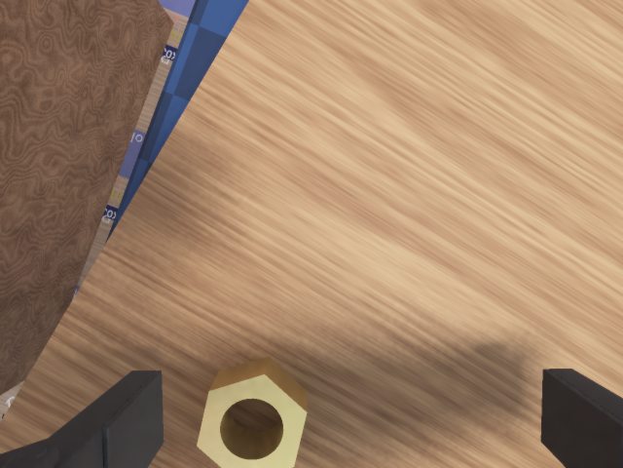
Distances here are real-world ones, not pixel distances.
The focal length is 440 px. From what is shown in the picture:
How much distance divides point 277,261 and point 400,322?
4.9cm

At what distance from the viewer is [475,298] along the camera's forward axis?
15.7 centimetres

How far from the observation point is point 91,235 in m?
0.737

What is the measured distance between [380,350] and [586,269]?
7.9 cm

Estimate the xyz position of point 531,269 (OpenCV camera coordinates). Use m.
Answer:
(0.078, 0.013, 0.156)

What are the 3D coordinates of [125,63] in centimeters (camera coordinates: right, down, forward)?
(-26.6, -24.2, 62.7)

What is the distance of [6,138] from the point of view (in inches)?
17.89

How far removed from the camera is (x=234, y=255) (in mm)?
154

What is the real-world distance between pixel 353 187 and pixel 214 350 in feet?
0.248

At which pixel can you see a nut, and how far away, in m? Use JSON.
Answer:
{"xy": [248, 444], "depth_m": 0.150}

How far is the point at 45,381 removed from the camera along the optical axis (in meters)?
0.156

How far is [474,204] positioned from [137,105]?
68.7 cm

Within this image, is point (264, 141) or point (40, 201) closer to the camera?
point (264, 141)

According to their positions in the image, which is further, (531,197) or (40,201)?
(40,201)

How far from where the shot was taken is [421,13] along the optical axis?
5.89 inches

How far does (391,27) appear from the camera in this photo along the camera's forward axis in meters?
0.150

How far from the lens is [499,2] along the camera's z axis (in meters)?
0.150
